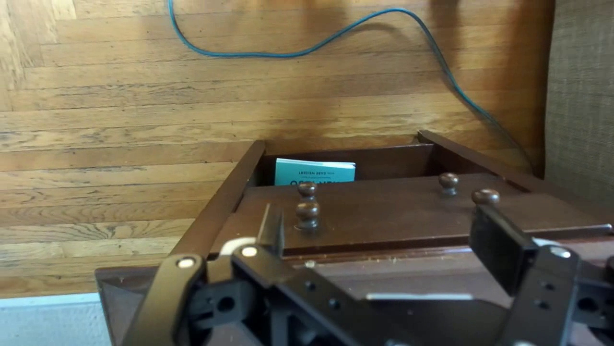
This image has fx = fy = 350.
The scene depth at the brown drawer knob located at (307, 215) is 360 mm.
Of the two, the surface at (413, 214) and the surface at (340, 157), the farther is the surface at (340, 157).
A string stretched from the brown drawer knob located at (307, 215) to the surface at (392, 291) would measure 121 mm.
